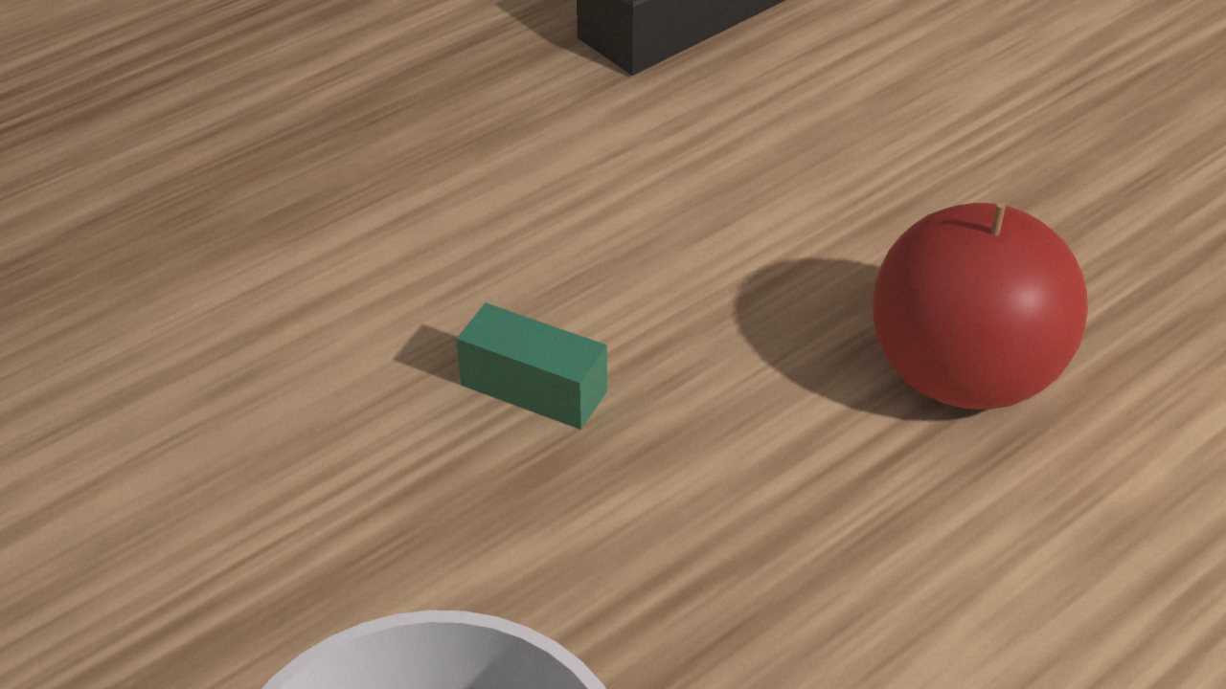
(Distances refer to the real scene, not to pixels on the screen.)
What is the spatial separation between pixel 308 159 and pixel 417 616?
0.272 m

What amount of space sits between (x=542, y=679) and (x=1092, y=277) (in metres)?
0.270

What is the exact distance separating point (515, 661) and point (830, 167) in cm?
27.9

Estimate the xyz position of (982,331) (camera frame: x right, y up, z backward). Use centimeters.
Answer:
(10.2, 0.4, -43.3)

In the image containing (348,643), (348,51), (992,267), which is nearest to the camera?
(348,643)

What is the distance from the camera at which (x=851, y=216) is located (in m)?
0.534

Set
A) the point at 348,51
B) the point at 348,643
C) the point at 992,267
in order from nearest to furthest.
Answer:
1. the point at 348,643
2. the point at 992,267
3. the point at 348,51

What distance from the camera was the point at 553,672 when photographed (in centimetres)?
32.0

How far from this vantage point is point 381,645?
0.324 meters

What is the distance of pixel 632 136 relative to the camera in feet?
1.858

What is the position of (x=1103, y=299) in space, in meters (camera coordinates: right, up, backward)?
(0.158, 0.015, -0.505)

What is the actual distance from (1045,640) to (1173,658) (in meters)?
0.033

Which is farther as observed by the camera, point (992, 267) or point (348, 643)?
point (992, 267)

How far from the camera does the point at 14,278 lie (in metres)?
0.513

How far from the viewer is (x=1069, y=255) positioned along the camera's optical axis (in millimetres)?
447

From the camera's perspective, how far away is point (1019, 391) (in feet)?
1.462

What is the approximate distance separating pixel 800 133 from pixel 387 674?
0.302 meters

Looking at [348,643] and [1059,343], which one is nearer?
[348,643]

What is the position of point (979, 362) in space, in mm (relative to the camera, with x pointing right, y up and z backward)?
(102, -5, -436)

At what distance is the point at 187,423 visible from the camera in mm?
467

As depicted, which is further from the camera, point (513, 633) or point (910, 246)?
point (910, 246)

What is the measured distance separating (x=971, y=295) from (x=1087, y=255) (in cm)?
10.6

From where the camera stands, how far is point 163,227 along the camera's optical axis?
1.742ft
